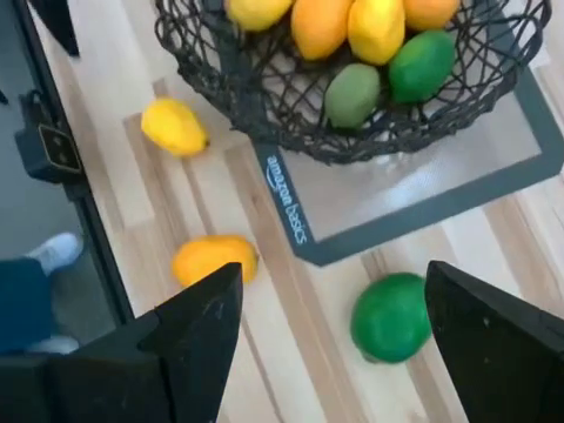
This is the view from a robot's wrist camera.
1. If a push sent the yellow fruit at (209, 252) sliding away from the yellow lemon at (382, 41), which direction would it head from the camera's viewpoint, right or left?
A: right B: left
B
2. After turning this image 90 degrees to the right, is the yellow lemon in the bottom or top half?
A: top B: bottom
B
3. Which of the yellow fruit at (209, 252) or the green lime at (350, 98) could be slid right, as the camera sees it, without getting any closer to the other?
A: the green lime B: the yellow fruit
A
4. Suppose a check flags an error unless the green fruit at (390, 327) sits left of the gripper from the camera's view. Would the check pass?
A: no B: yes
A
